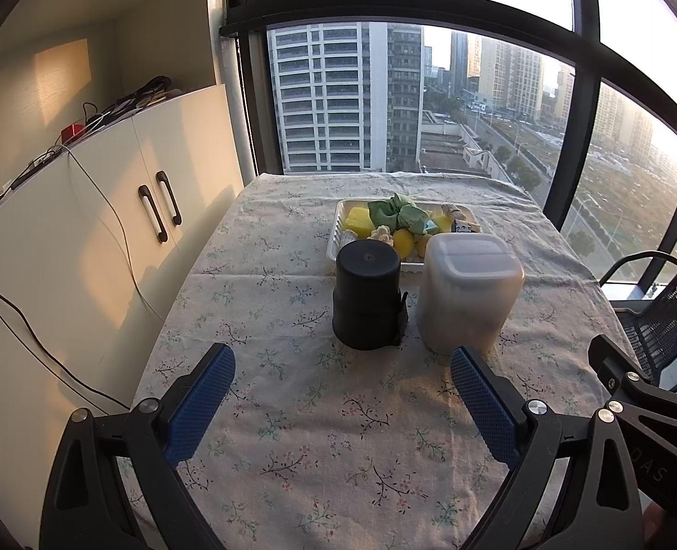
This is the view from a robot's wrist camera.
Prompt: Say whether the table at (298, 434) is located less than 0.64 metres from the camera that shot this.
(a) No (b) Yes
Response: (b)

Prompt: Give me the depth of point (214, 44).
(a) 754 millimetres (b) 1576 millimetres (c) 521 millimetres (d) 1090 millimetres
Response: (c)

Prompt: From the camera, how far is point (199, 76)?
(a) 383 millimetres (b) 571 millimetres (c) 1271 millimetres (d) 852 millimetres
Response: (b)

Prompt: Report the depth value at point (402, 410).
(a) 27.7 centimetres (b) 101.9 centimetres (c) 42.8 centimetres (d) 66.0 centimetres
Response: (a)

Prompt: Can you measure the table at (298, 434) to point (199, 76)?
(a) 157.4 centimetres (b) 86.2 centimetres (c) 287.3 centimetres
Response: (b)

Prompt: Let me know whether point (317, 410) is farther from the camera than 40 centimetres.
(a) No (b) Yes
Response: (a)

